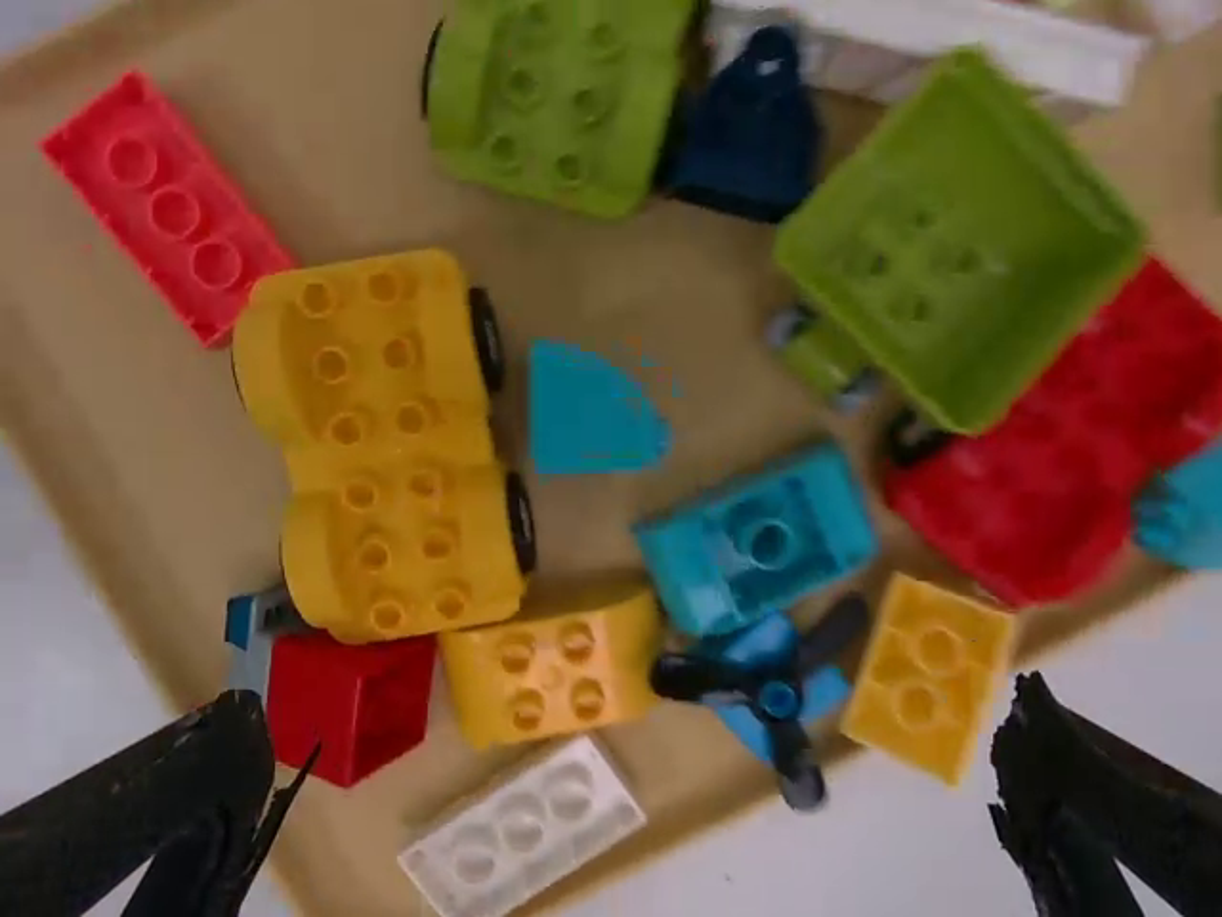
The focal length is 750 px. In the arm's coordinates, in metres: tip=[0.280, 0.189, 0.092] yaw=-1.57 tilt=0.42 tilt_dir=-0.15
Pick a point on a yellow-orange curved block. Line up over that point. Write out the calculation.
Yellow-orange curved block: pixel (552, 669)
Where the gripper would land: (601, 567)
Offset right in the image ≈ -0.014 m
Offset up in the image ≈ -0.024 m
Image right, in the arm's axes = (cos(yaw), sin(yaw)) = (cos(-1.57), sin(-1.57)) = (0.001, -1.000)
Image up, in the arm's axes = (-sin(yaw), cos(yaw)) = (1.000, 0.001)
Move = offset right * image right + offset up * image up = -0.014 * (0.001, -1.000) + (-0.024) * (1.000, 0.001) = (-0.024, 0.014) m
Target = tip + move = (0.280, 0.189) + (-0.024, 0.014) = (0.256, 0.203) m
Distance to move = sqrt((-0.024)^2 + 0.014^2) = 0.028 m
Already lined up (within 0.02 m)? 0.028 >= 0.02, so no
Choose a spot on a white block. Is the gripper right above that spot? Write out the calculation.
White block: pixel (526, 831)
Where the gripper would land: (601, 567)
Offset right in the image ≈ -0.023 m
Offset up in the image ≈ -0.076 m
Image right, in the arm's axes = (cos(yaw), sin(yaw)) = (cos(-1.57), sin(-1.57)) = (0.001, -1.000)
Image up, in the arm's axes = (-sin(yaw), cos(yaw)) = (1.000, 0.001)
Move = offset right * image right + offset up * image up = -0.023 * (0.001, -1.000) + (-0.076) * (1.000, 0.001) = (-0.076, 0.023) m
Target = tip + move = (0.280, 0.189) + (-0.076, 0.023) = (0.204, 0.212) m
Distance to move = sqrt((-0.076)^2 + 0.023^2) = 0.079 m
Lined up (within 0.02 m)? 0.079 >= 0.02, so no
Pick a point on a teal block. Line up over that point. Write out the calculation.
Teal block: pixel (758, 541)
Where the gripper would land: (601, 567)
Offset right in the image ≈ 0.041 m
Offset up in the image ≈ 0.010 m
Image right, in the arm's axes = (cos(yaw), sin(yaw)) = (cos(-1.57), sin(-1.57)) = (0.001, -1.000)
Image up, in the arm's axes = (-sin(yaw), cos(yaw)) = (1.000, 0.001)
Move = offset right * image right + offset up * image up = 0.041 * (0.001, -1.000) + 0.010 * (1.000, 0.001) = (0.010, -0.041) m
Target = tip + move = (0.280, 0.189) + (0.010, -0.041) = (0.290, 0.148) m
Distance to move = sqrt(0.010^2 + (-0.041)^2) = 0.042 m
Already lined up (within 0.02 m)? 0.042 >= 0.02, so no
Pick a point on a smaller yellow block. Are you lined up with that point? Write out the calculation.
Smaller yellow block: pixel (930, 681)
Where the gripper would land: (601, 567)
Offset right in the image ≈ 0.086 m
Offset up in the image ≈ -0.027 m
Image right, in the arm's axes = (cos(yaw), sin(yaw)) = (cos(-1.57), sin(-1.57)) = (0.001, -1.000)
Image up, in the arm's axes = (-sin(yaw), cos(yaw)) = (1.000, 0.001)
Move = offset right * image right + offset up * image up = 0.086 * (0.001, -1.000) + (-0.027) * (1.000, 0.001) = (-0.027, -0.086) m
Target = tip + move = (0.280, 0.189) + (-0.027, -0.086) = (0.253, 0.103) m
Distance to move = sqrt((-0.027)^2 + (-0.086)^2) = 0.090 m
Lined up (within 0.02 m)? 0.090 >= 0.02, so no
